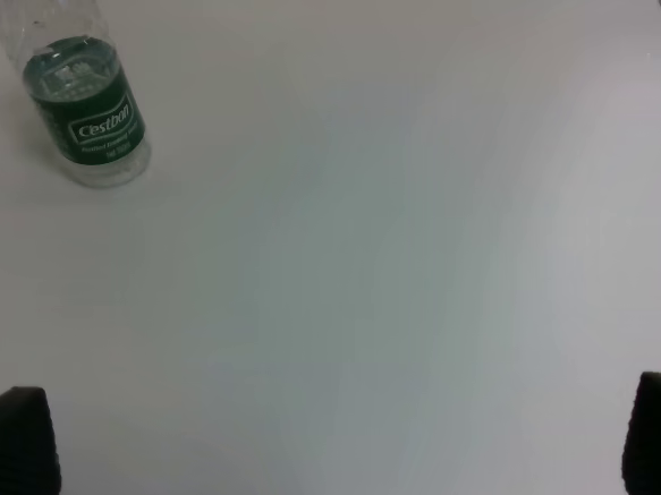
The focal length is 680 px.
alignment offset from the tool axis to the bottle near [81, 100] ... 135 millimeters to the left, 20 millimeters up
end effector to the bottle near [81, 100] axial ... 283 millimeters
